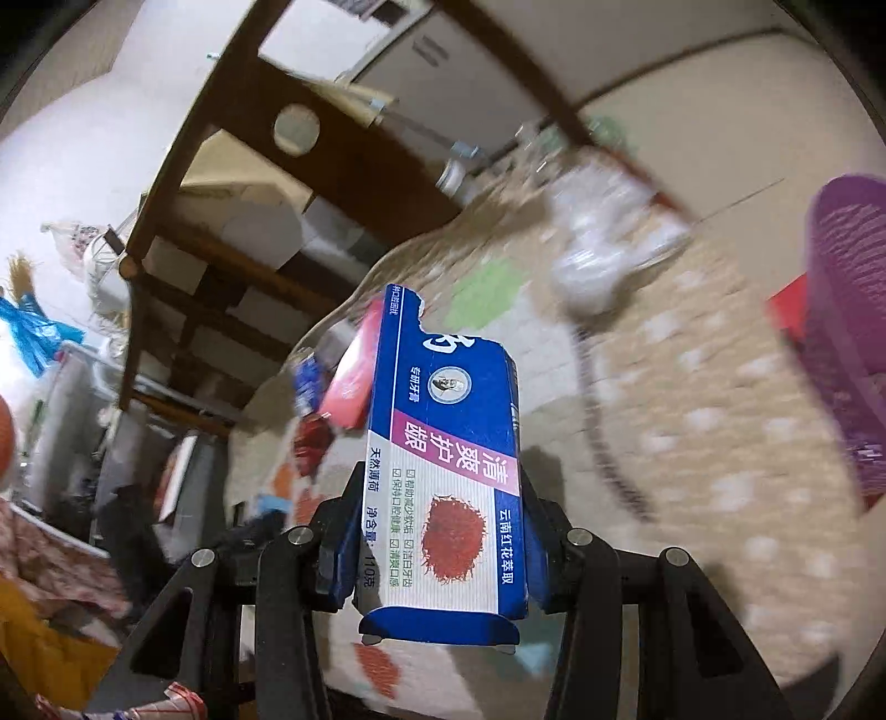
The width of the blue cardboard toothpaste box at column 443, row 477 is 5 cm.
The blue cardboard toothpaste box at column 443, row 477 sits 10 cm from the camera.
